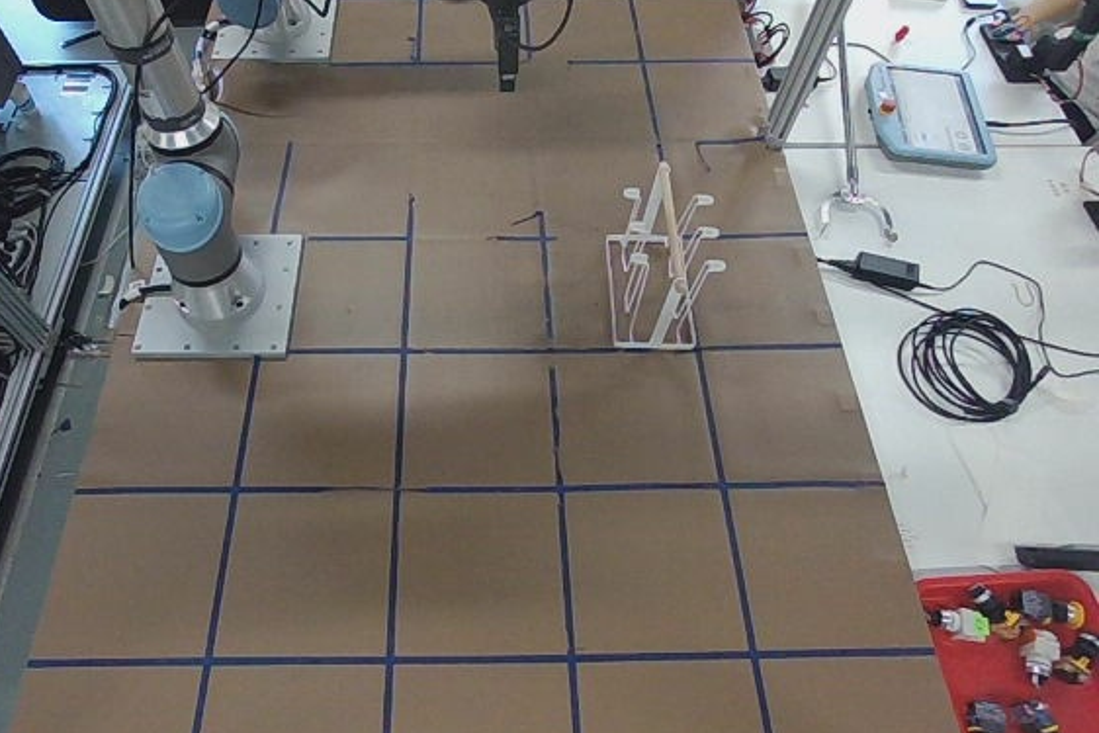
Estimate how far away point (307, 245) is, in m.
1.29
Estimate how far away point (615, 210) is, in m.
1.33
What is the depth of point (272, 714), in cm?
91.6
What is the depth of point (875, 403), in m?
1.21
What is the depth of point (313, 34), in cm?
156.6
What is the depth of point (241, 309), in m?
1.19
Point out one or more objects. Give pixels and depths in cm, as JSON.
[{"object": "blue teach pendant", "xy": [922, 112], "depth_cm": 152.3}, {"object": "white wire cup rack", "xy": [658, 274], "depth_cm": 123.4}, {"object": "red parts tray", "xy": [1006, 638], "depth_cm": 100.8}, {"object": "black power adapter", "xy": [871, 264], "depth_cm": 133.9}, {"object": "coiled black cable", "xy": [965, 362], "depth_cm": 124.3}, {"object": "metal grabber tool", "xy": [853, 194], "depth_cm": 143.3}]
